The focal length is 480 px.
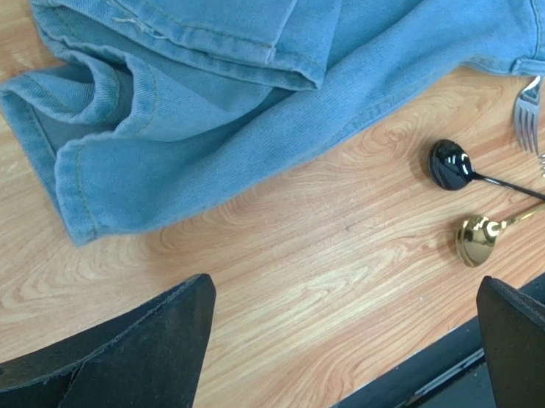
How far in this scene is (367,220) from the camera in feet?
1.183

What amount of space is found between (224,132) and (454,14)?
19.5 centimetres

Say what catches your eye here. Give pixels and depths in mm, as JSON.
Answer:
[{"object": "wooden table", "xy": [235, 258], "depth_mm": 339}, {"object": "black spoon", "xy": [511, 184], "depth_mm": 384}, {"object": "gold spoon", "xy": [478, 238], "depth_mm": 354}, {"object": "denim jacket", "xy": [257, 60], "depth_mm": 300}]

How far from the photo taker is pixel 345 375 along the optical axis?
352 mm

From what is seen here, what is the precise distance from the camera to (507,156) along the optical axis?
390 millimetres

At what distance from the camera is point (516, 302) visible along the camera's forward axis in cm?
10.8

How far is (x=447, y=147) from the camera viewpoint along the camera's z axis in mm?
355

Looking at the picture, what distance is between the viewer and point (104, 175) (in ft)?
1.001

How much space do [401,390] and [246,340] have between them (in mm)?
139

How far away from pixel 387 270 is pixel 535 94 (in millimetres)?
209

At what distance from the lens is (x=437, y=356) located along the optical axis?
1.242 ft

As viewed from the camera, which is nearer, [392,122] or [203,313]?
[203,313]

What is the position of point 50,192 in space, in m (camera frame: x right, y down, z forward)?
(-0.133, -0.006, 0.314)

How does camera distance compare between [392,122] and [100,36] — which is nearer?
[100,36]

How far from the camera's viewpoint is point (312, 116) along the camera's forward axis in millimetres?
319

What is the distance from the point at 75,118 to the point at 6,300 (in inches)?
4.96

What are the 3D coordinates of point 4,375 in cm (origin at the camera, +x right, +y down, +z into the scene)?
(-4.1, 2.7, 7.9)

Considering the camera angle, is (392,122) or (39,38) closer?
(39,38)
